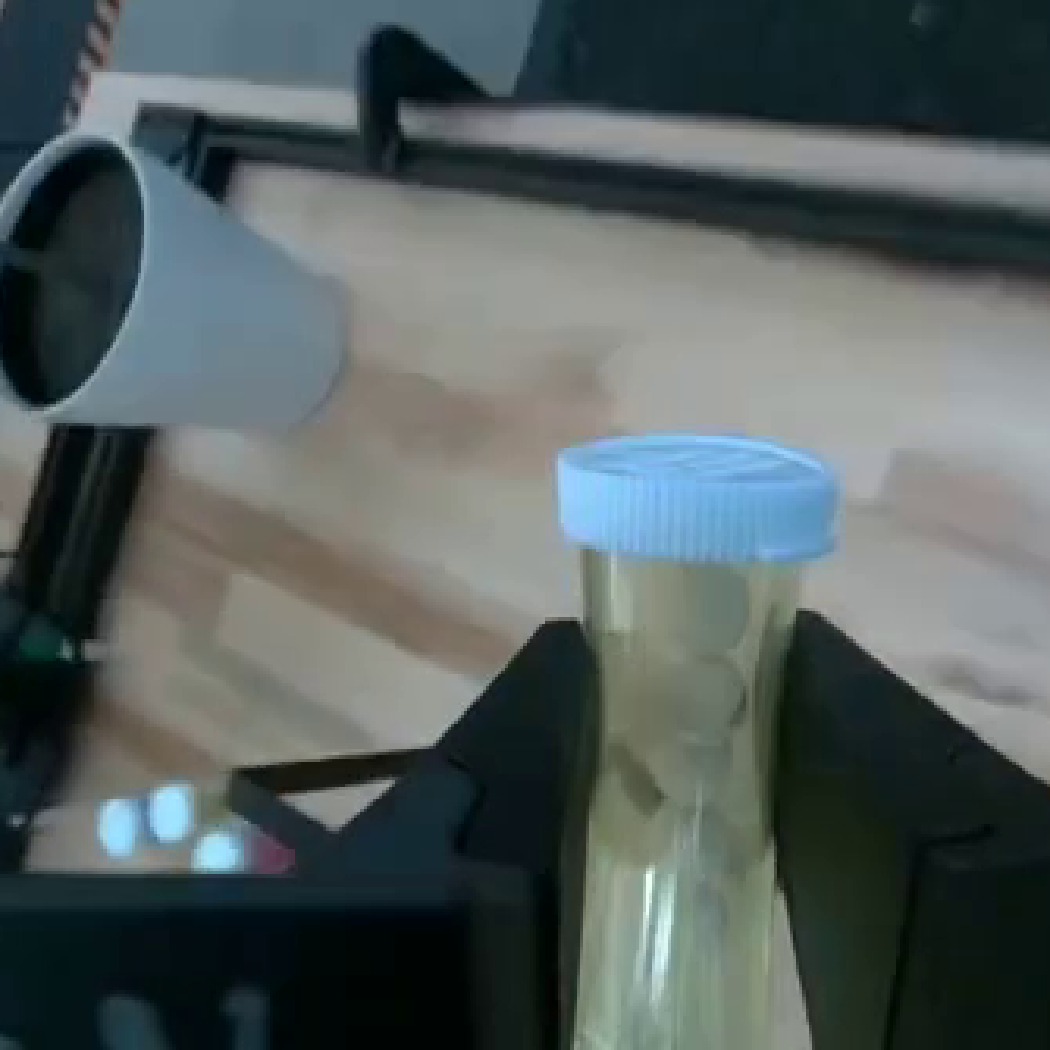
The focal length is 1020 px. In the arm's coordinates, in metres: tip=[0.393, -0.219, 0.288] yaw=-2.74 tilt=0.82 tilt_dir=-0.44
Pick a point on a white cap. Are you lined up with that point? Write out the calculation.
White cap: at (694, 499)
Going straight down, the gripper lands at: (650, 662)
Error right in the image ≈ 0.015 m
Error up in the image ≈ 0.012 m
Image right, in the arm's axes = (cos(yaw), sin(yaw)) = (cos(-2.74), sin(-2.74)) = (-0.920, -0.391)
Image up, in the arm's axes = (-sin(yaw), cos(yaw)) = (0.391, -0.920)
Move = error right × image right + error up × image up = 0.015 × (-0.920, -0.391) + 0.012 × (0.391, -0.920) = (-0.009, -0.017) m
Goal = tip + move = (0.393, -0.219) + (-0.009, -0.017) = (0.384, -0.236) m
Distance to move = √((-0.009)² + (-0.017)²) = 0.019 m
Lined up (within 0.02 m)? 0.019 < 0.02, so yes
